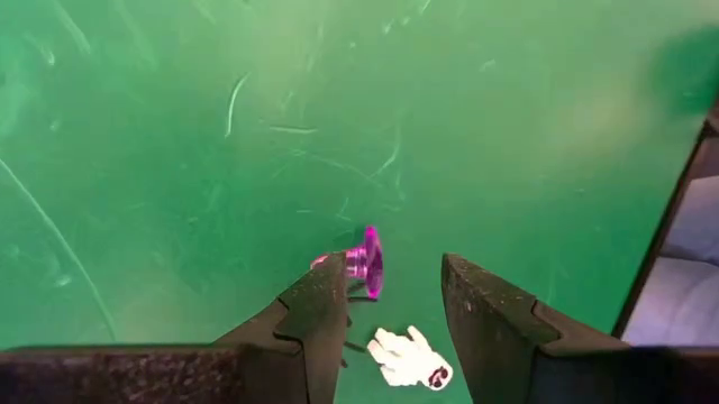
side offset the purple witch hat at (x=365, y=264) = left: 1 centimeter
distance from camera to the purple witch hat at (x=365, y=264) = 12 centimeters
